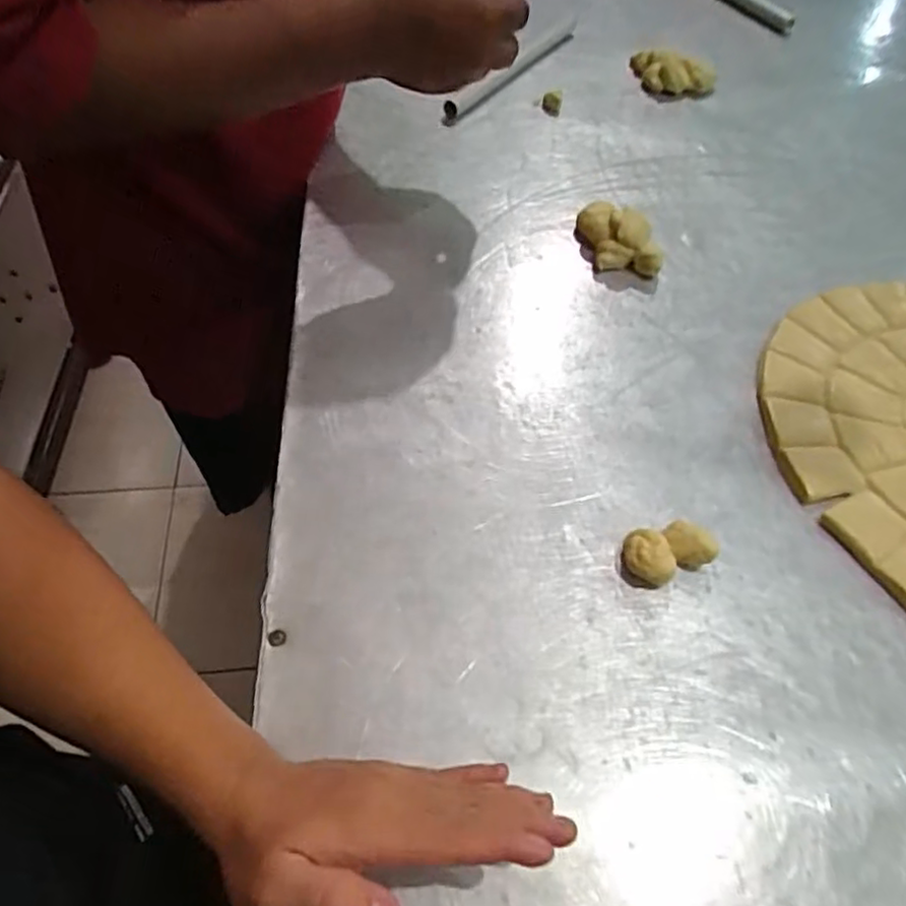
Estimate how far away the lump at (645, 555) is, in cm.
44.6
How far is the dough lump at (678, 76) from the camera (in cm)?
77.7
